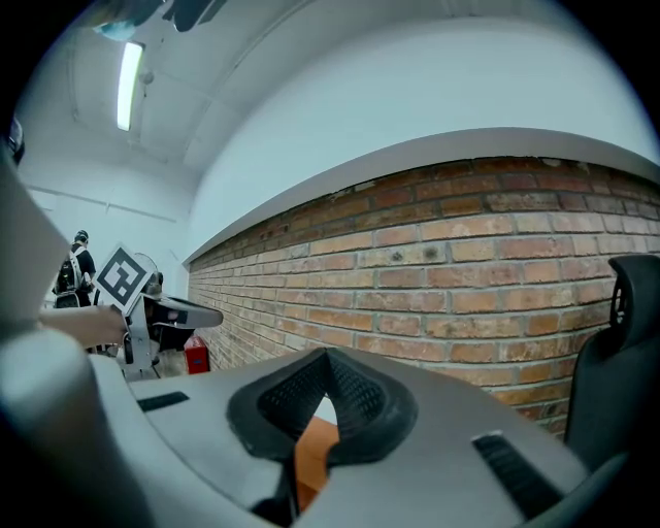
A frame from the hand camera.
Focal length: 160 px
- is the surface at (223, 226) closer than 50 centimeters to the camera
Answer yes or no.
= No
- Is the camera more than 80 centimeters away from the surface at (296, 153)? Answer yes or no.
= No
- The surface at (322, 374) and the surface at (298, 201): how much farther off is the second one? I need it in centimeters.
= 42.7
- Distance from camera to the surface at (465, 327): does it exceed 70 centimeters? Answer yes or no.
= No
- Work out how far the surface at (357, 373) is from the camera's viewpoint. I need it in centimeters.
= 7.6
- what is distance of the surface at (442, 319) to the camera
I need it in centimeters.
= 29.9
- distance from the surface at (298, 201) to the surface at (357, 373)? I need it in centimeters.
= 54.8
